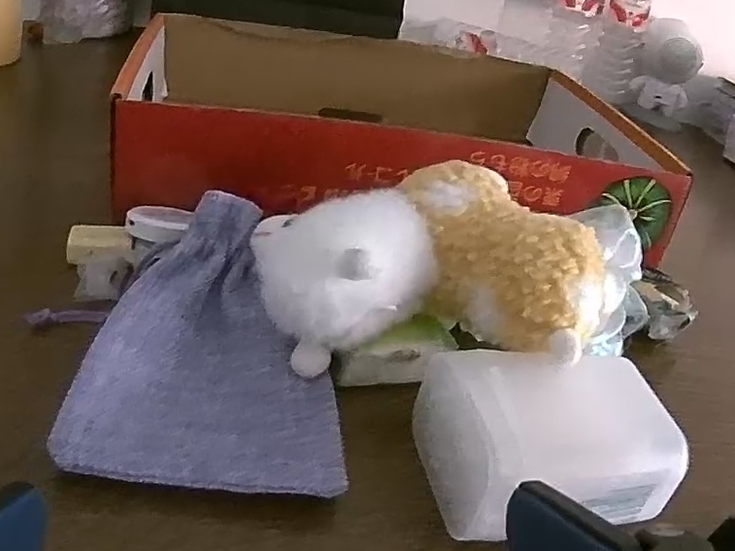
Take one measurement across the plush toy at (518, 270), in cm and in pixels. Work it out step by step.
Physical size ≈ 7.5 cm
Endpoints: (425, 223), (602, 313)
Apparent size = √((602 − 425)² + (313 − 223)²) = 199 px
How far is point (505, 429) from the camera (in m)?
0.218
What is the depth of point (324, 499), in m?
0.243
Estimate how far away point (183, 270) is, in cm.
28.8
